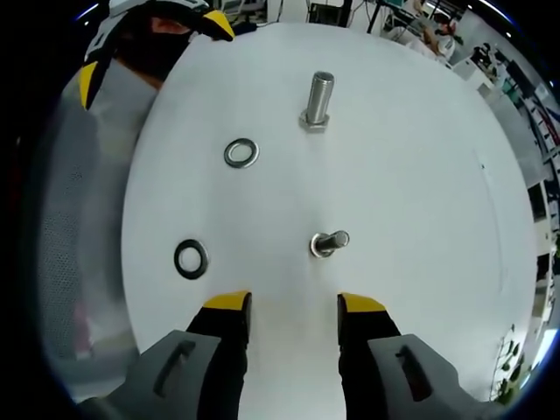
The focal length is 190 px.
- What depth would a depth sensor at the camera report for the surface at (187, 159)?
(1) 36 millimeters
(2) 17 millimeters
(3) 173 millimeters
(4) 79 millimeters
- (3)
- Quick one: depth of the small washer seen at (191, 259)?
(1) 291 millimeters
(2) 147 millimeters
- (2)
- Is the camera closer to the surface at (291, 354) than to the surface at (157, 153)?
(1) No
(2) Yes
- (2)
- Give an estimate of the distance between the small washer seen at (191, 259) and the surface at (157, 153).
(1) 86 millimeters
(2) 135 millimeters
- (2)
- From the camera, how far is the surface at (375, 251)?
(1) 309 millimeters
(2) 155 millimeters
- (2)
